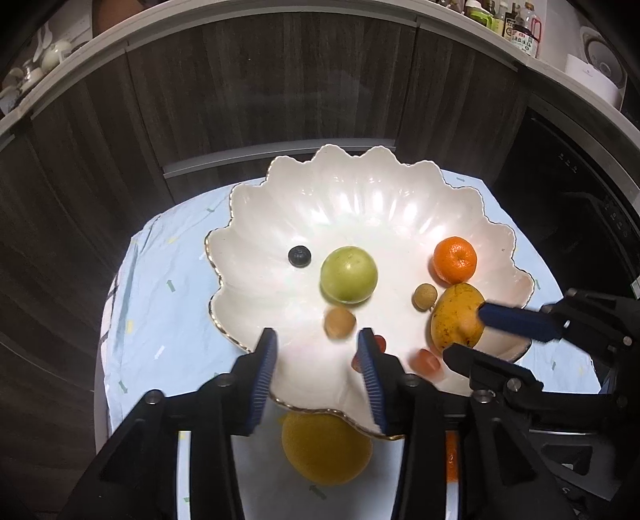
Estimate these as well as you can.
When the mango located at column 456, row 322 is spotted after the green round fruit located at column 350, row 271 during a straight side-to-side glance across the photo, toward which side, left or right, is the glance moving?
right
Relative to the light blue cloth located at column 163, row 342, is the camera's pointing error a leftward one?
no
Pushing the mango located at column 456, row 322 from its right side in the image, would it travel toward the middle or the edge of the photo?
the middle
